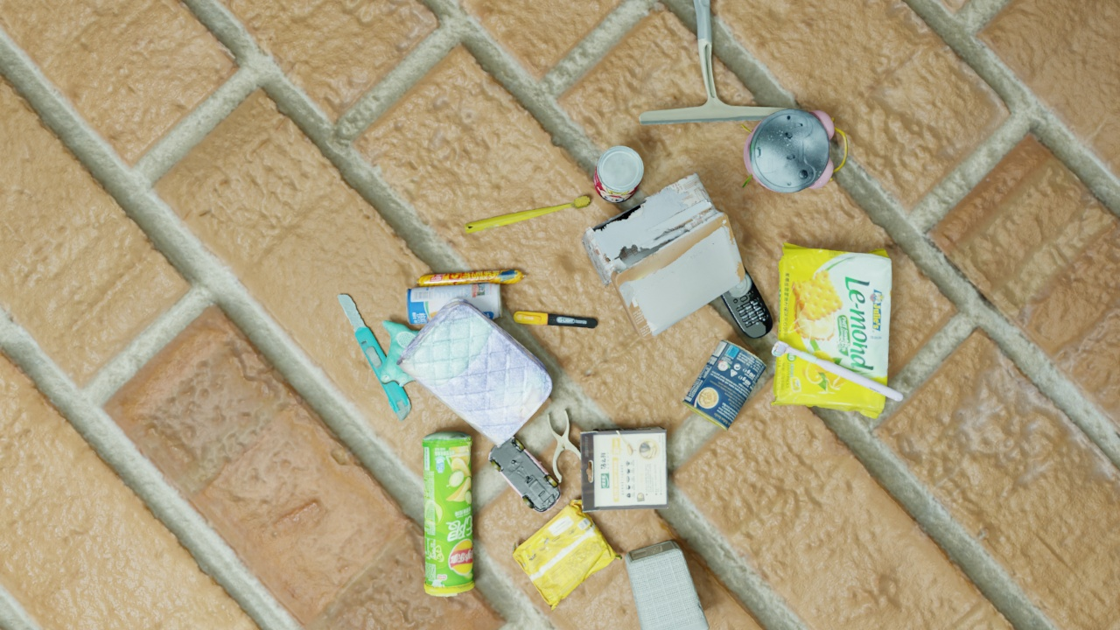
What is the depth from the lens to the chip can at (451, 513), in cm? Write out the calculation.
Opposite edges: (446, 431), (450, 596)
Actual size across the view ≈ 23.3 cm
Apparent size = √((450 - 446)² + (596 - 431)²) = 165 px
Focal length ≈ 800 px
Depth = focal length · actual size / apparent size = 800 · 23.3 / 165 = 113.0 cm
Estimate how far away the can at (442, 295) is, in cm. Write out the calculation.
Opposite edges: (407, 307), (500, 299)
Actual size across the view ≈ 13.5 cm
Apparent size = √((500 - 407)² + (307 - 299)²) = 93 px
Depth = focal length · actual size / apparent size = 800 · 13.5 / 93 = 116.1 cm
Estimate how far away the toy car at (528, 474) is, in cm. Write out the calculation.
Opposite edges: (501, 444), (553, 506)
Actual size across the view ≈ 11.6 cm
Apparent size = √((553 - 501)² + (506 - 444)²) = 81 px
Depth = focal length · actual size / apparent size = 800 · 11.6 / 81 = 114.6 cm
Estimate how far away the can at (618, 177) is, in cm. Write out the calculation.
Opposite edges: (618, 145), (618, 202)
Actual size across the view ≈ 8.2 cm
Apparent size = 202 - 145 = 57 px
Depth = focal length · actual size / apparent size = 800 · 8.2 / 57 = 115.1 cm
